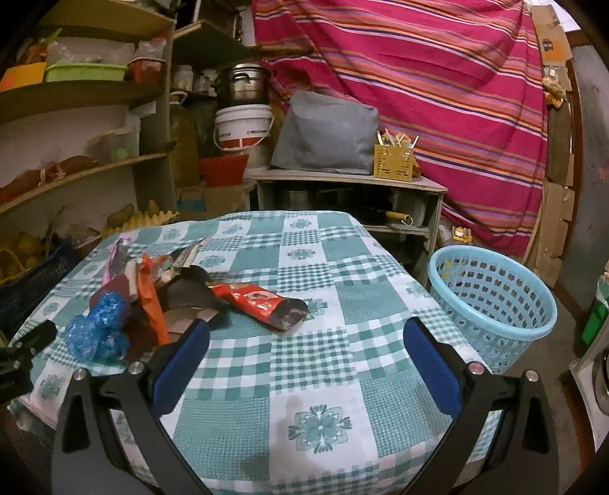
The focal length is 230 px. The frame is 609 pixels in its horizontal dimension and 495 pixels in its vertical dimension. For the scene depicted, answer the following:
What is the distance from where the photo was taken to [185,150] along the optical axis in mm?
938

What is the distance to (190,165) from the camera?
0.983m

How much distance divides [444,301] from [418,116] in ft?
3.524

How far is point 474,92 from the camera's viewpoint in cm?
81.8

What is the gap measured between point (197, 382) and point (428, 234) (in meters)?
0.943

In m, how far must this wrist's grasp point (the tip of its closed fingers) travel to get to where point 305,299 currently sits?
0.169

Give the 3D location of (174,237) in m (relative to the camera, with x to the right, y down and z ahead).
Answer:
(-0.315, -0.029, 0.499)

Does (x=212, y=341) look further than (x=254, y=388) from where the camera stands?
Yes

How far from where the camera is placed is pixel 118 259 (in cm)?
25.3

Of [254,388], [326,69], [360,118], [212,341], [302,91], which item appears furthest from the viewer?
[326,69]

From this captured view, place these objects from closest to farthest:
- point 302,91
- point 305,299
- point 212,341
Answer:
point 212,341, point 305,299, point 302,91

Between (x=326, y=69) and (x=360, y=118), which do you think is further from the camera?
(x=326, y=69)

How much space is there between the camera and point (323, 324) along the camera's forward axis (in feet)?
0.829

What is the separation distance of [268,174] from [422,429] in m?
0.972

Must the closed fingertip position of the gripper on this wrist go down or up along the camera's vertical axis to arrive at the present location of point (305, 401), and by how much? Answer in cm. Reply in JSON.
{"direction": "down", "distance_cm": 8.8}

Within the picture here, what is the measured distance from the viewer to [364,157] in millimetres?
865

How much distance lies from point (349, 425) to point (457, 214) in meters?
1.364

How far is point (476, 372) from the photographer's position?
57mm

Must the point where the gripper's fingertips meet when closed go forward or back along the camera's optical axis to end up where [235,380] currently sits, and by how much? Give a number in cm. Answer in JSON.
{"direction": "forward", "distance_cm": 5.4}

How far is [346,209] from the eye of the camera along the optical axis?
1.061 meters

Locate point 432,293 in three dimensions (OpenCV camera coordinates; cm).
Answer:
(18.7, 6.3, 30.5)

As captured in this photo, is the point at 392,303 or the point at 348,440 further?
the point at 392,303

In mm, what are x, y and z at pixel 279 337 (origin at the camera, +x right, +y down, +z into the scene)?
(-27, 93, 235)

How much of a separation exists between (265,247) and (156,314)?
271 mm

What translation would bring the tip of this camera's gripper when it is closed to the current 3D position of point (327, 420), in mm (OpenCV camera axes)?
(17, 97, 18)

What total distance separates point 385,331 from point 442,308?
100mm

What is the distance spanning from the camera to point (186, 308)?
0.224m
